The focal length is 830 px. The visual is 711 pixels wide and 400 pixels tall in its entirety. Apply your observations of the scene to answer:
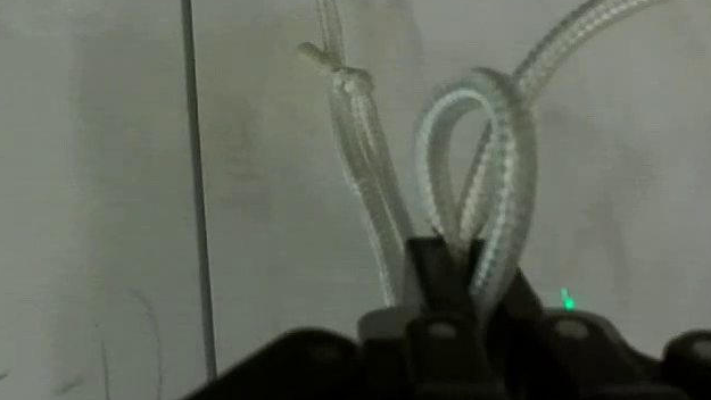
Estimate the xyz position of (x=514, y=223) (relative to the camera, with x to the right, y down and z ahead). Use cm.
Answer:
(2.8, 0.4, 15.2)

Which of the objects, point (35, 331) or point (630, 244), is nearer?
point (630, 244)

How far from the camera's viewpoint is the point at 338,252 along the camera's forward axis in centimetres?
34.6

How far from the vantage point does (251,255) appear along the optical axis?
0.364 m

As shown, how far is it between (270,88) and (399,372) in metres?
0.295

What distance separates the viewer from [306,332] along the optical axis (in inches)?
4.82

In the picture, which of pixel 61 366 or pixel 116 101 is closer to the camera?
pixel 61 366

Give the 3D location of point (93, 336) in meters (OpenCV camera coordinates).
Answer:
(-0.121, 0.063, 0.381)

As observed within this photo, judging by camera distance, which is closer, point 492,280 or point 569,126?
point 492,280

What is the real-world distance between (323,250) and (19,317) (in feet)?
0.547

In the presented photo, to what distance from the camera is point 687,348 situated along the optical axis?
12.5 cm

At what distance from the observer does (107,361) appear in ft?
1.218

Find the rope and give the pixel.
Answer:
(504, 166)

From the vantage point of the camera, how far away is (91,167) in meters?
0.433

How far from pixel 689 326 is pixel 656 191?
5.0 cm

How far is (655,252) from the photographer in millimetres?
294

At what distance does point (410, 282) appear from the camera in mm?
157

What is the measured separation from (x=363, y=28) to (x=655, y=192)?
0.160m
